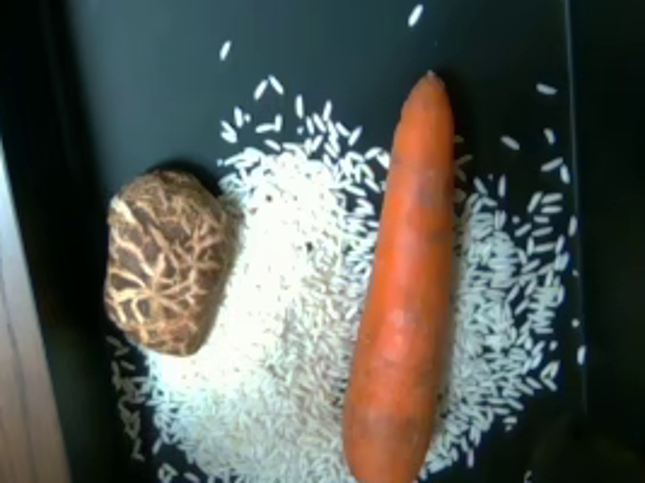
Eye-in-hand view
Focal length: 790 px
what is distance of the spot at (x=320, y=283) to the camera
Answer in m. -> 0.273
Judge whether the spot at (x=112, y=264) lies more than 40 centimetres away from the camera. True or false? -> False
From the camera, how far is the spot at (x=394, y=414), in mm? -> 265
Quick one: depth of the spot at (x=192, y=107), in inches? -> 10.1
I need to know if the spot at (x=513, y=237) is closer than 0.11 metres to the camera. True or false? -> False
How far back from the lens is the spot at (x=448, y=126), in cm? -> 24.9
